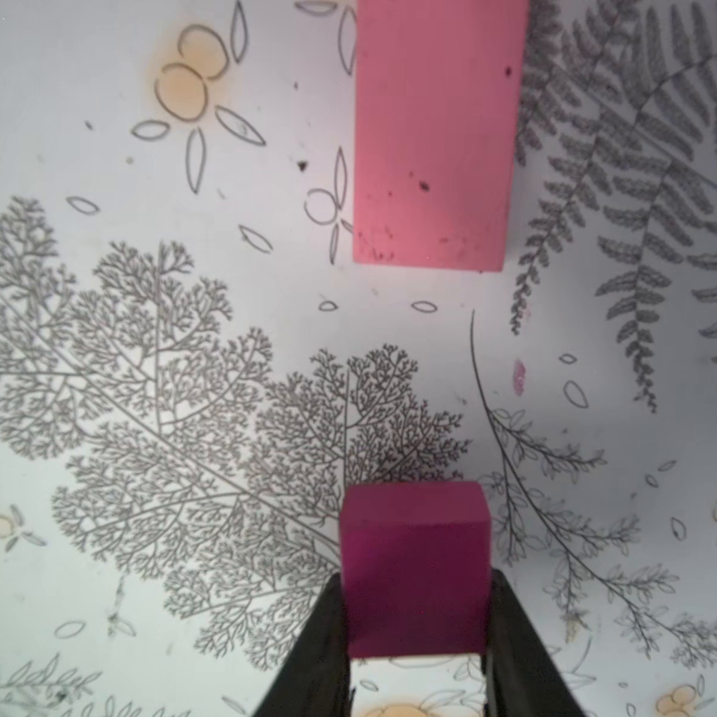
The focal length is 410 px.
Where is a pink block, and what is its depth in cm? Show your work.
Pixel: (440, 51)
Opposite edges: (356, 130), (513, 135)
Apparent size = sqrt((513 - 356)^2 + (135 - 130)^2) = 157 px
True size ≈ 2.8 cm
Depth = focal length * true size / apparent size = 410 * 2.8 / 157 = 7.3 cm
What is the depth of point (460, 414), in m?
0.100
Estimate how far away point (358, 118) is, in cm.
7.0
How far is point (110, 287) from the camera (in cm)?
8.5
